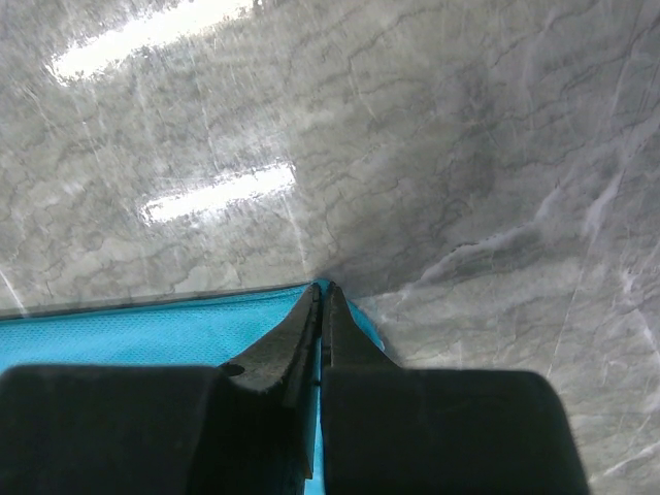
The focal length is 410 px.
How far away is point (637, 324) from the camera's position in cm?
14.8

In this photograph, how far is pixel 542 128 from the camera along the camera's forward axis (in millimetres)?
112

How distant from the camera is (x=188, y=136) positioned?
4.81 inches

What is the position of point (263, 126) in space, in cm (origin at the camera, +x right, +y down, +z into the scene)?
(-2.2, -3.5, 11.9)

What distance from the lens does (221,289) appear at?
156mm

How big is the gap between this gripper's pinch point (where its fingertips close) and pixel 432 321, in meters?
0.044

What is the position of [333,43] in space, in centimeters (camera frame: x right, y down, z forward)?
(-0.1, -5.2, 10.5)

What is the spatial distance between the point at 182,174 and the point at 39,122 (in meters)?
0.045

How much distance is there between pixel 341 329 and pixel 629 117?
0.314 feet

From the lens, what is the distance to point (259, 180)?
12.9cm

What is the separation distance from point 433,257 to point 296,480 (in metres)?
0.086

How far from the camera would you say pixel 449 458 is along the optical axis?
29 millimetres

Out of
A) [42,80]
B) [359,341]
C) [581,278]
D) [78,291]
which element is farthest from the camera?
[78,291]

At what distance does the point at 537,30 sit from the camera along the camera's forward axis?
0.324 ft

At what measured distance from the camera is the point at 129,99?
117mm

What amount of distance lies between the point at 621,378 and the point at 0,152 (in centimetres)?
24.5

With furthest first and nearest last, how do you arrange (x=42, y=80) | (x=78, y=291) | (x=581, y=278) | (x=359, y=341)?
(x=78, y=291)
(x=581, y=278)
(x=42, y=80)
(x=359, y=341)

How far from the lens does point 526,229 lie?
0.130 m

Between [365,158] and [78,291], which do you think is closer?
[365,158]

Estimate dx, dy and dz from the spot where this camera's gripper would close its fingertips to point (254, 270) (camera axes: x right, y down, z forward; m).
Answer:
(-0.026, -0.009, 0.000)

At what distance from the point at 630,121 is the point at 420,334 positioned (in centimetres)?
9.8

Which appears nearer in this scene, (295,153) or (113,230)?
(295,153)

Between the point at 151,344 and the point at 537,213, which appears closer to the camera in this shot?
the point at 537,213

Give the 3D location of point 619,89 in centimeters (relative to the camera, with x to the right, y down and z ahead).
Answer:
(7.3, -4.1, 10.5)

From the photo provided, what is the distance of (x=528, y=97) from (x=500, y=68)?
1.1 cm

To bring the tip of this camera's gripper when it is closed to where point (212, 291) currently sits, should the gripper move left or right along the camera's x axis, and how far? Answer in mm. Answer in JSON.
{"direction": "left", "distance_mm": 43}

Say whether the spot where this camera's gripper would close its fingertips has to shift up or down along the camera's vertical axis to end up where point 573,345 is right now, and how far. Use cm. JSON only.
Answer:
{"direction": "down", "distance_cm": 2.1}
